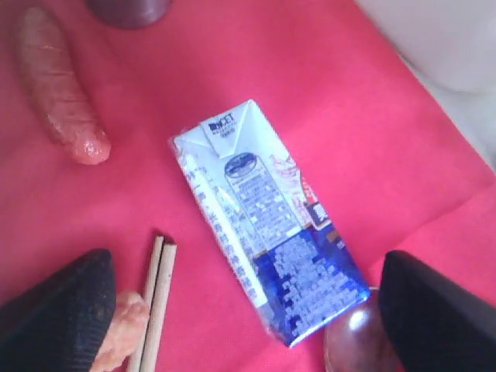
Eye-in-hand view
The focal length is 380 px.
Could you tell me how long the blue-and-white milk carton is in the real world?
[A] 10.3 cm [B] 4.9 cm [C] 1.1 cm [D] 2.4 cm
A
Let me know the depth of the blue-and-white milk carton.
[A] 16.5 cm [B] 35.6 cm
A
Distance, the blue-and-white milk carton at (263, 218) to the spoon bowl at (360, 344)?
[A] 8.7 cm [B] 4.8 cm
A
